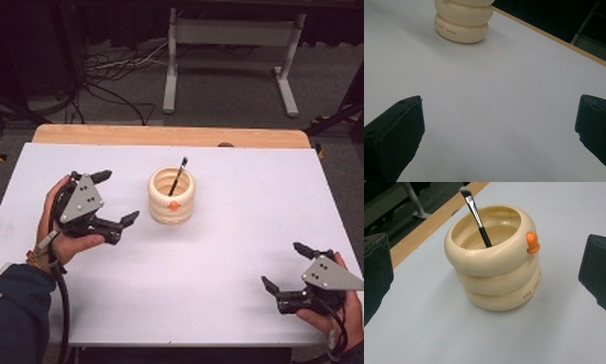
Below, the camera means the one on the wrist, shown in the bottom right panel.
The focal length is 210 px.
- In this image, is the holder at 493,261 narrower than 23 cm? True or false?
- true
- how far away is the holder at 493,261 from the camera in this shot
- about 19.4 cm
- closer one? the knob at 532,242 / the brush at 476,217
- the knob
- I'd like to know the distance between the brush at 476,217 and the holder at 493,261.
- about 7.0 cm
